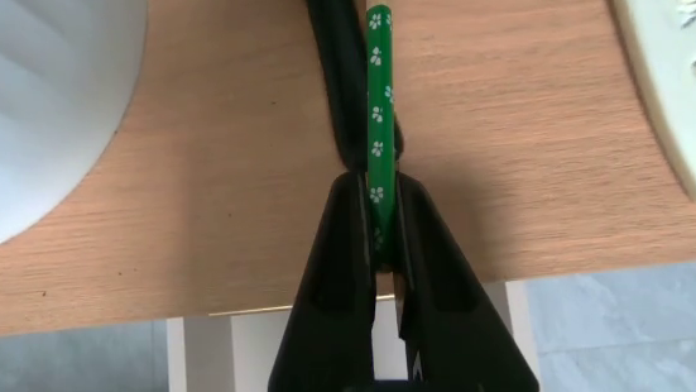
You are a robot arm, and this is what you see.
How far is the point at <279, 8> from where the picture was taken?
A: 11 centimeters
B: 6 centimeters
C: 30 centimeters
D: 18 centimeters
D
How far is the point at <649, 321> from where the picture was taken?
A: 81 centimeters
B: 46 centimeters
A
How far is the point at <229, 329> from where the picture was taken?
A: 101 centimeters
B: 54 centimeters
B
